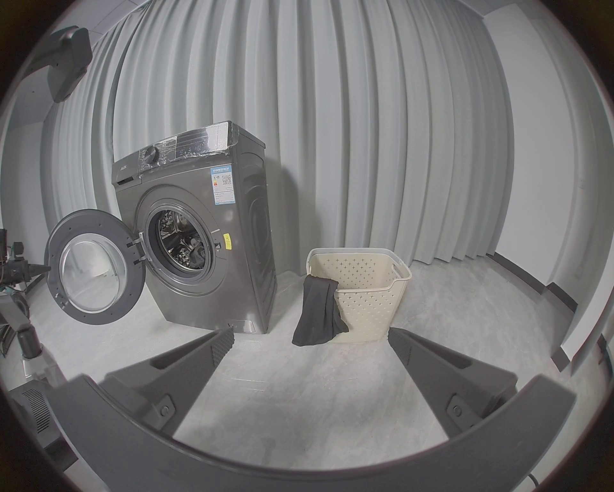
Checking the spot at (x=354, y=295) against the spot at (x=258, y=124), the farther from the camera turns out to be the spot at (x=258, y=124).
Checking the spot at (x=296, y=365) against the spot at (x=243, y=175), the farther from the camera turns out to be the spot at (x=296, y=365).
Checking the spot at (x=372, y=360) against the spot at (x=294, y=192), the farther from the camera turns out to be the spot at (x=294, y=192).
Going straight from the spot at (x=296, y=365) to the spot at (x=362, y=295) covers 38.6 centimetres.
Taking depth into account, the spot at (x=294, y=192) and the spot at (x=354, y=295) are 72.6 centimetres apart.
